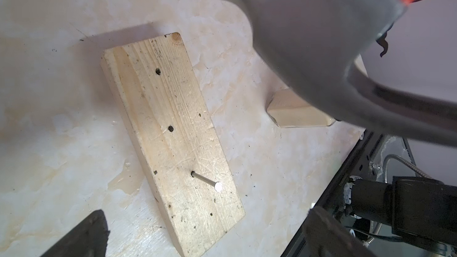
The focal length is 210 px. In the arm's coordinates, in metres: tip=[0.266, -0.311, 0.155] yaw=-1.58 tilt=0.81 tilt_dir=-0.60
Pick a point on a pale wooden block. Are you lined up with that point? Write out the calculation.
Pale wooden block: pixel (147, 68)
Spot straight below the gripper: (137, 179)
Error right in the image ~ -0.004 m
Error up in the image ~ 0.100 m
Image right, in the arm's axes = (cos(yaw), sin(yaw)) = (cos(-1.58), sin(-1.58)) = (-0.009, -1.000)
Image up, in the arm's axes = (-sin(yaw), cos(yaw)) = (1.000, -0.009)
Move = error right * image right + error up * image up = -0.004 * (-0.009, -1.000) + 0.100 * (1.000, -0.009) = (0.100, 0.003) m
Goal = tip + move = (0.266, -0.311) + (0.100, 0.003) = (0.366, -0.308) m
Distance to move = sqrt(0.100**2 + 0.003**2) = 0.100 m
Lined up (within 0.02 m)? 0.100 >= 0.02, so no
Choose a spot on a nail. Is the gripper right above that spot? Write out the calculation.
Nail: pixel (217, 186)
Spot straight below the gripper: (137, 179)
Error right in the image ~ 0.068 m
Error up in the image ~ -0.004 m
Image right, in the arm's axes = (cos(yaw), sin(yaw)) = (cos(-1.58), sin(-1.58)) = (-0.009, -1.000)
Image up, in the arm's axes = (-sin(yaw), cos(yaw)) = (1.000, -0.009)
Move = error right * image right + error up * image up = 0.068 * (-0.009, -1.000) + (-0.004) * (1.000, -0.009) = (-0.005, -0.068) m
Goal = tip + move = (0.266, -0.311) + (-0.005, -0.068) = (0.261, -0.379) m
Distance to move = sqrt((-0.005)**2 + (-0.068)**2) = 0.068 m
Lined up (within 0.02 m)? 0.068 >= 0.02, so no
